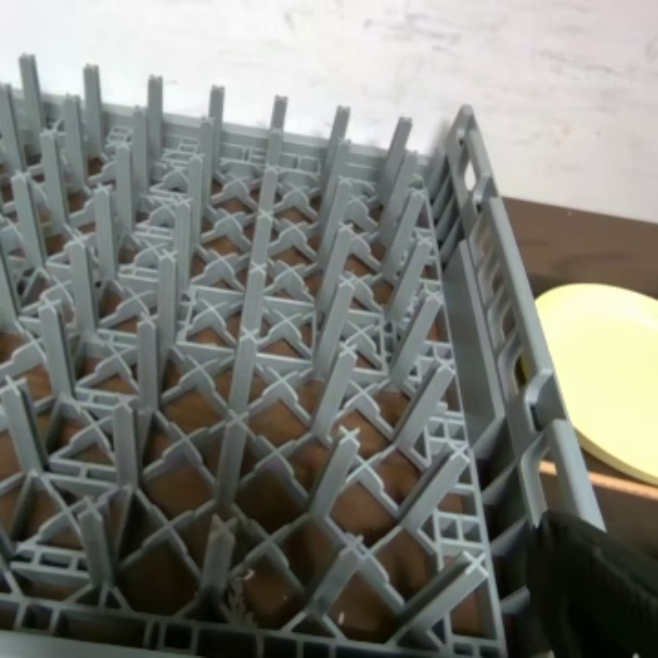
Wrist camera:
Q: Is the gap between the fingertips and the grey dish rack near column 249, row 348 smaller than 20 in? Format: JSON
A: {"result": true}
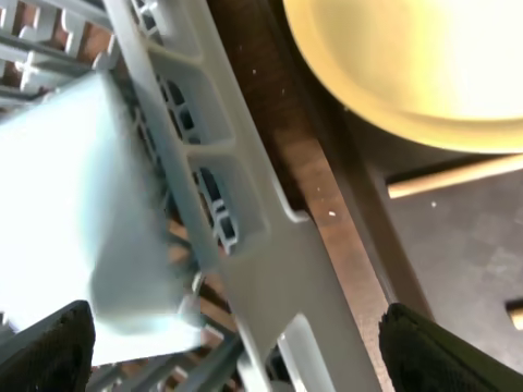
Q: Is the gap between the fingertips and the grey dish rack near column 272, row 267 smaller than 2 in? Format: JSON
A: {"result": true}
